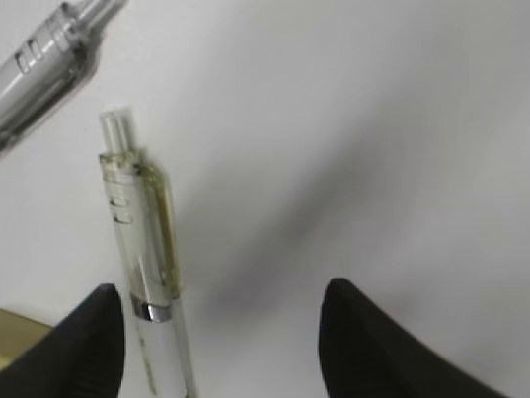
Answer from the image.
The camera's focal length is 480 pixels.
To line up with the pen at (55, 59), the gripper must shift left.
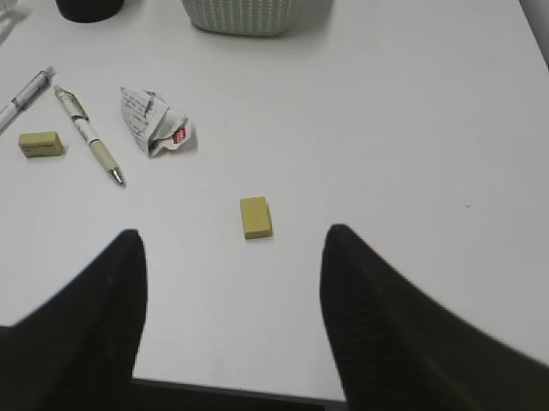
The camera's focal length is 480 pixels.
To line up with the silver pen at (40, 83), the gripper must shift left.
